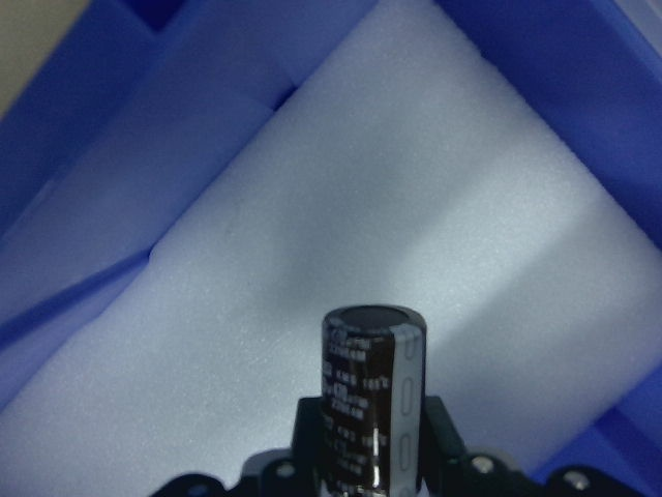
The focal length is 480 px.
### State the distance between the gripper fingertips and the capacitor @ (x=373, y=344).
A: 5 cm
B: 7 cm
A

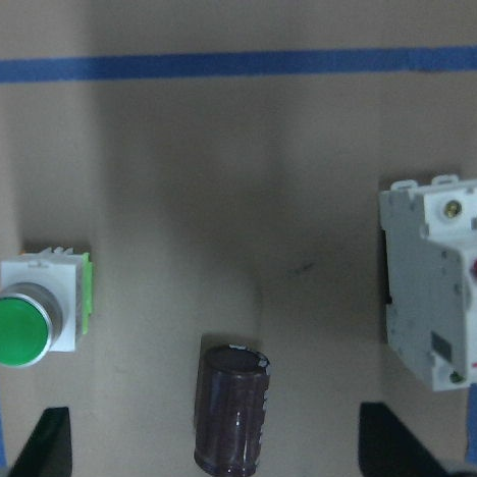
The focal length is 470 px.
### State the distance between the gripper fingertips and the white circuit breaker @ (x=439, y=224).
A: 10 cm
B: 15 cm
A

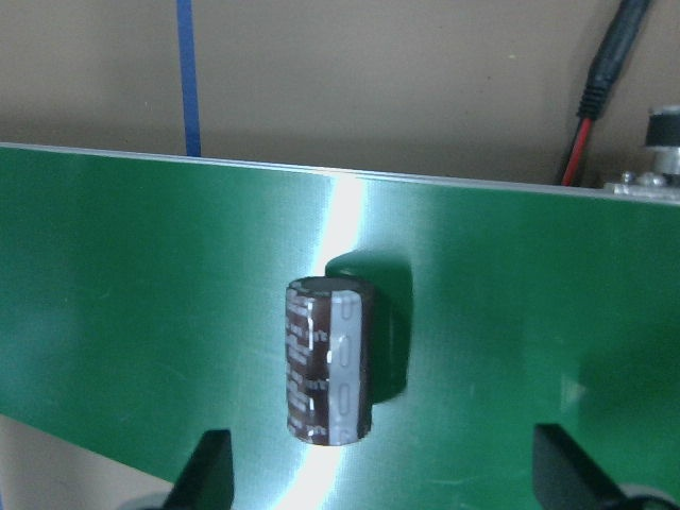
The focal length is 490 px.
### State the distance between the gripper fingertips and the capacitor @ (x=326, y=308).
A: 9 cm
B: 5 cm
B

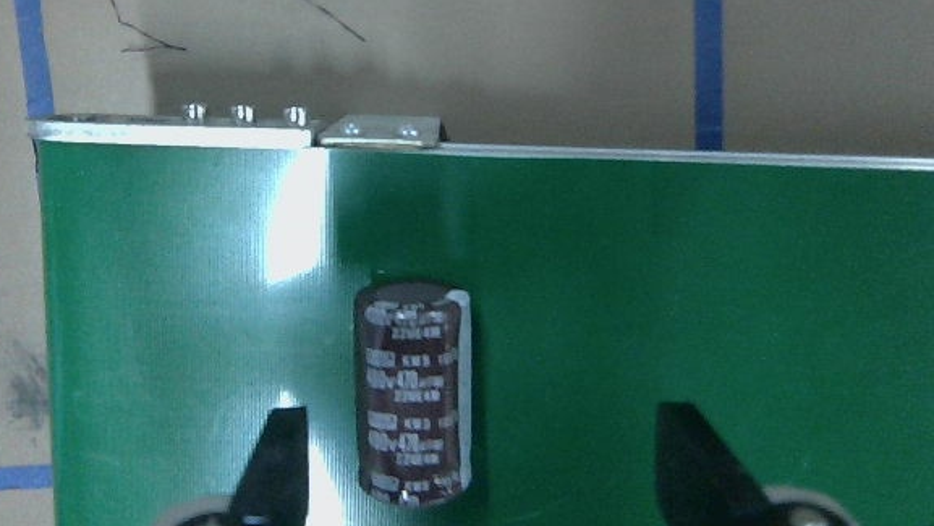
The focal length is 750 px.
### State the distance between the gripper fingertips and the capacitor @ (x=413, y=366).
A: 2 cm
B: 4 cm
B

